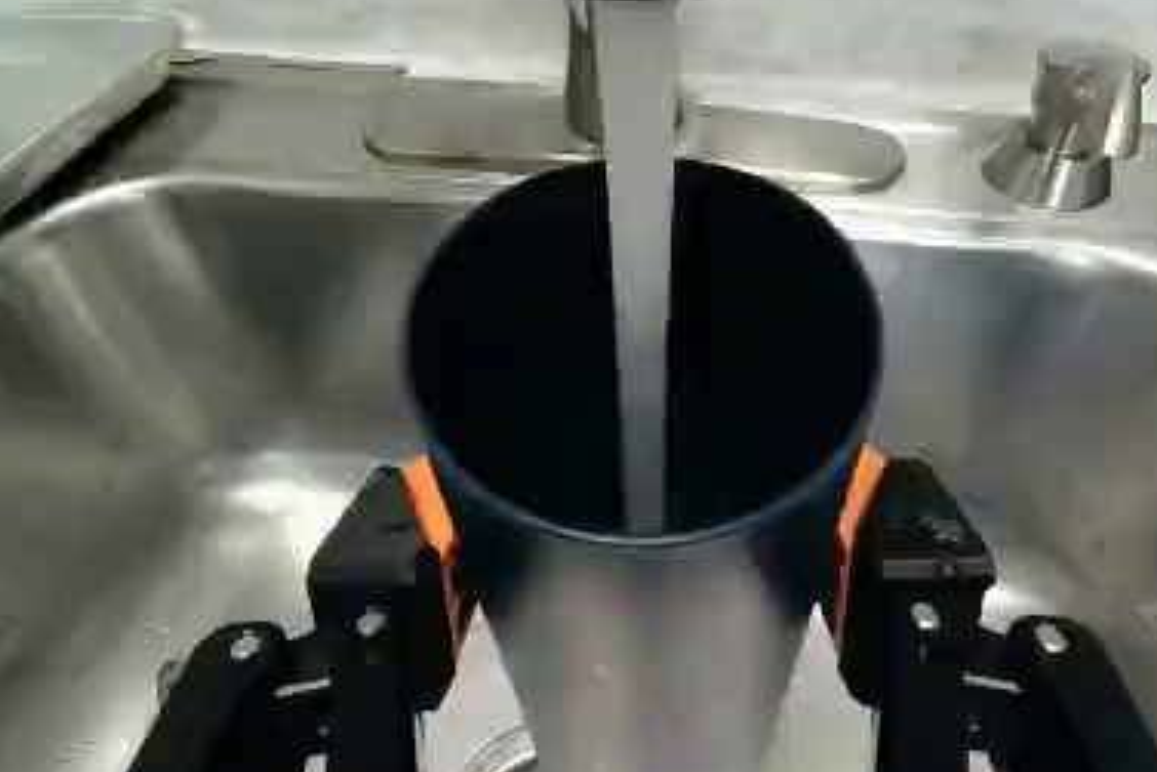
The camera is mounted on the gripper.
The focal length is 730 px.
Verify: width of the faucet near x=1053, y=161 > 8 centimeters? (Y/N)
N
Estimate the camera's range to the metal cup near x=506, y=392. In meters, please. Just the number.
0.146
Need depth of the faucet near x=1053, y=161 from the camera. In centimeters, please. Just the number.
31.9
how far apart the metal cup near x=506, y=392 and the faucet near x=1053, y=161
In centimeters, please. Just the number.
28.1
